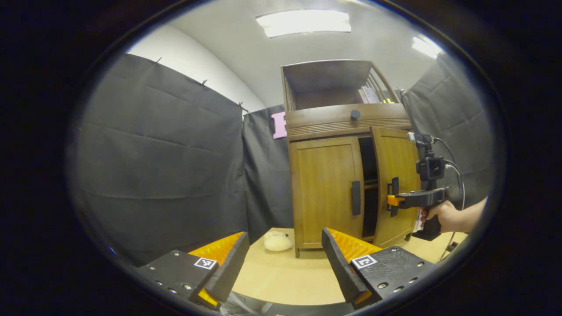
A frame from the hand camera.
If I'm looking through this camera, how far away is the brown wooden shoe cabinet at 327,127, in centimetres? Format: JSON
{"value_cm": 50.1}
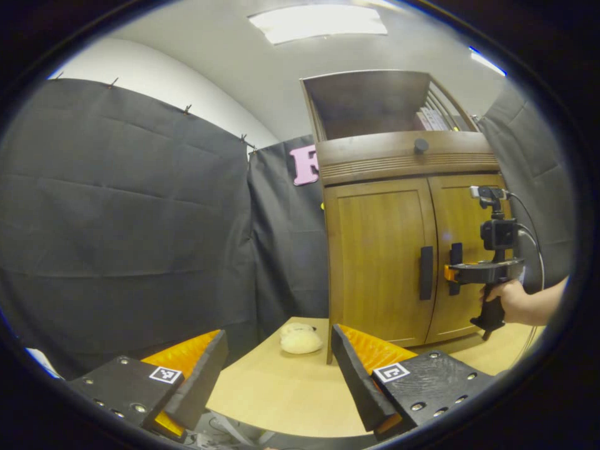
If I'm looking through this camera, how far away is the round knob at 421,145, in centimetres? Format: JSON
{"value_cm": 42.2}
